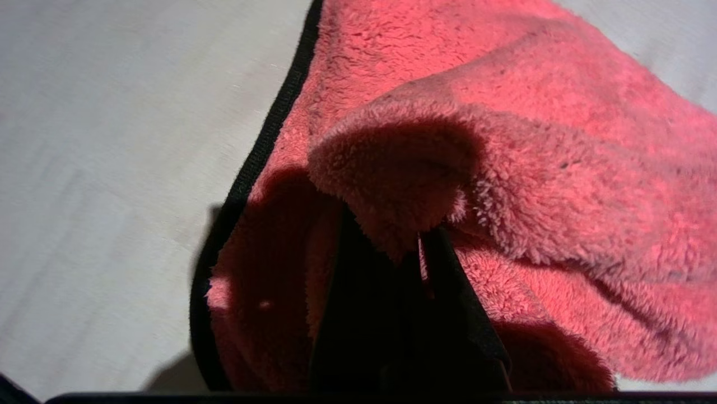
viewer distance to pixel (562, 303) = 5.1 inches
distance between pixel (82, 209) and pixel (109, 288) = 1.4 inches
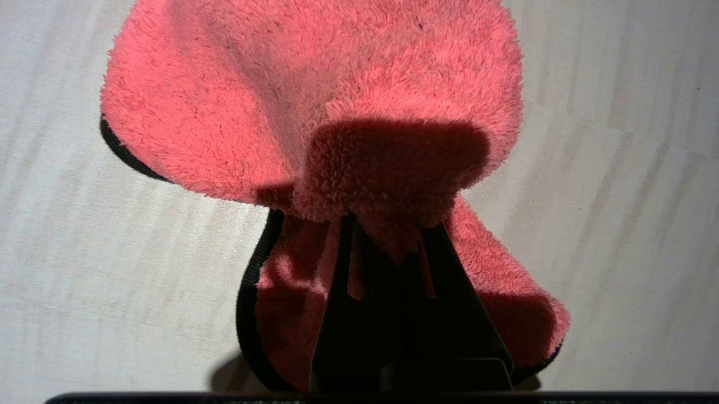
viewer distance to pixel (577, 233) = 6.6 inches
distance between pixel (577, 233) and the tabletop seen at (85, 269) = 8.7 inches
